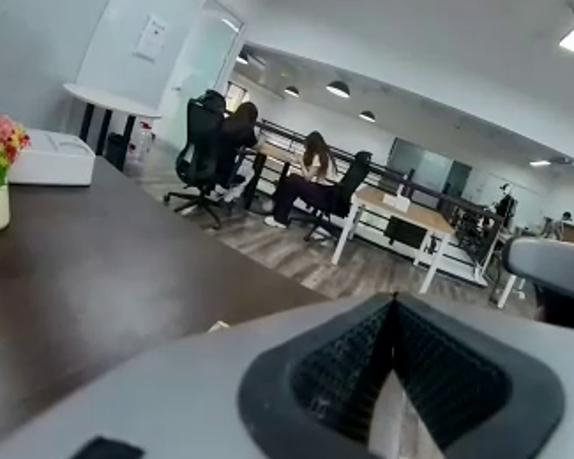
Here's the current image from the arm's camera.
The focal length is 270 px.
Give me the depth of the spot at (426, 67).
A) 1.32 m
B) 0.67 m
C) 0.34 m
D) 2.60 m
D

Give me the depth of the spot at (244, 106).
A) 1.52 m
B) 4.10 m
C) 6.74 m
D) 2.50 m
D

Give me the depth of the spot at (350, 25).
A) 0.94 m
B) 1.65 m
C) 2.90 m
C

Give me the depth of the spot at (225, 293).
A) 0.42 m
B) 0.59 m
B

Give me the depth of the spot at (557, 92).
A) 1.87 m
B) 0.89 m
A

Give me the depth of the spot at (322, 232).
A) 5.72 m
B) 3.32 m
B

Based on this photo, what's the distance between the spot at (322, 232) and the spot at (557, 92)?
A) 11.33 m
B) 3.63 m
C) 6.41 m
B

Estimate how far from the lens the spot at (329, 158) is.
A) 4.82 m
B) 2.75 m
C) 1.57 m
D) 8.45 m
B

